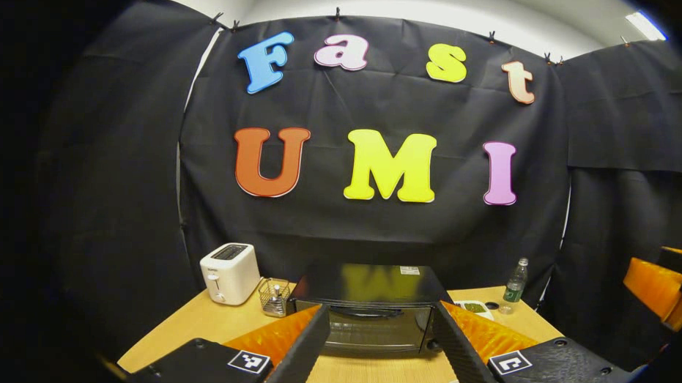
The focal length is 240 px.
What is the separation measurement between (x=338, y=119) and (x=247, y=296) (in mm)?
778

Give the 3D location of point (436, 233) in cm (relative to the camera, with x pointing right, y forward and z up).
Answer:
(35.5, 81.5, -17.9)

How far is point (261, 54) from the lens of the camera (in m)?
0.874

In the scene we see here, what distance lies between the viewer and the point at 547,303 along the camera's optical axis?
0.677 m

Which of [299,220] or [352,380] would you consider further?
[299,220]

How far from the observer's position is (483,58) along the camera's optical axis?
0.799m

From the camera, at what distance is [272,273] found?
870 millimetres

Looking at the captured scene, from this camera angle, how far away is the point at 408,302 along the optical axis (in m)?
0.379

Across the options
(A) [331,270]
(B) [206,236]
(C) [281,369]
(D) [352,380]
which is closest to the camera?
(C) [281,369]

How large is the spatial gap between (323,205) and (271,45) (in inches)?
35.21

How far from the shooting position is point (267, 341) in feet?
0.297

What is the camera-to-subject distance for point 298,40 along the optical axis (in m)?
0.874

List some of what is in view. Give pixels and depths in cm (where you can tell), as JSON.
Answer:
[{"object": "wire basket", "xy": [275, 296]}, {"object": "white toaster", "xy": [230, 273], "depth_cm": 57.5}, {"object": "black electric oven", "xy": [374, 287], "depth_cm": 44.6}]

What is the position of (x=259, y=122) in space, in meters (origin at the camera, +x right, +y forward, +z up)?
(-0.343, 0.887, 0.318)

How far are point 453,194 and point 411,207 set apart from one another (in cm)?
17.5

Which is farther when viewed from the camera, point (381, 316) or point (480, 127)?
point (480, 127)

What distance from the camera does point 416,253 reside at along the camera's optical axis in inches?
32.39

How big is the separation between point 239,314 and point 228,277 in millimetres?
129
